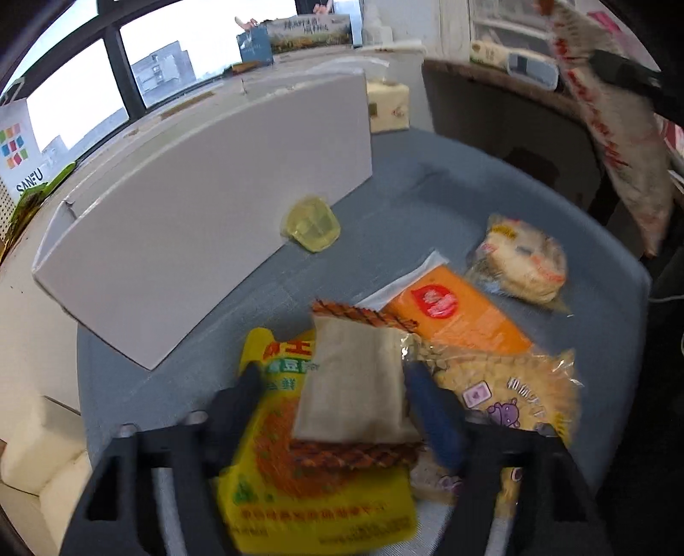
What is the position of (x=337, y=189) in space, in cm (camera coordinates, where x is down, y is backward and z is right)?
(-10.0, -23.3, 0.0)

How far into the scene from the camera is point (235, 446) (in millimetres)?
70

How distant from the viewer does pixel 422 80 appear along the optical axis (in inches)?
19.16

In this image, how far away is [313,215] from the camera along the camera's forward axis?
193mm

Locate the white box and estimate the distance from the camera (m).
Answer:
[205, 223], 0.147 m

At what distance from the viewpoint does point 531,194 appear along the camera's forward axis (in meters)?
0.233

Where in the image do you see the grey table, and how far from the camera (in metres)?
[428, 205], 0.227 metres

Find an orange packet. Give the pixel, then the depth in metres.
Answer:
(462, 317), 0.144 metres

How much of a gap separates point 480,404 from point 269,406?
0.098m

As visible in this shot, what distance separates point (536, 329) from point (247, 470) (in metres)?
0.193

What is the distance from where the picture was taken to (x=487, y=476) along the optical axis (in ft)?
0.156

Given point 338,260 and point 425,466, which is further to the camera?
point 338,260

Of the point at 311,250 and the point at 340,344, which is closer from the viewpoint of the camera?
the point at 340,344

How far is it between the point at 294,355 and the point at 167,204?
11.0cm

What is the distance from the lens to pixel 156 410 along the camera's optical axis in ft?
0.464

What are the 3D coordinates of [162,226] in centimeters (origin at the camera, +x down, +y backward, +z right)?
(-4.0, -12.3, -10.0)

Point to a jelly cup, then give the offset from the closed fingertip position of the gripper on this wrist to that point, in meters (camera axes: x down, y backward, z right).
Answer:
[312,225], offset (-0.089, -0.064, -0.019)

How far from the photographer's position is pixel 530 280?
148 millimetres

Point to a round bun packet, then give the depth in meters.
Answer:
(526, 261), 0.154 meters

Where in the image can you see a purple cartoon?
(517, 385)

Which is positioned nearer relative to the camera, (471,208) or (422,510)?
(422,510)

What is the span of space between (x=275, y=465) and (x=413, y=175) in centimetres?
29.0

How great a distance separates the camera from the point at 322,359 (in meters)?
0.117
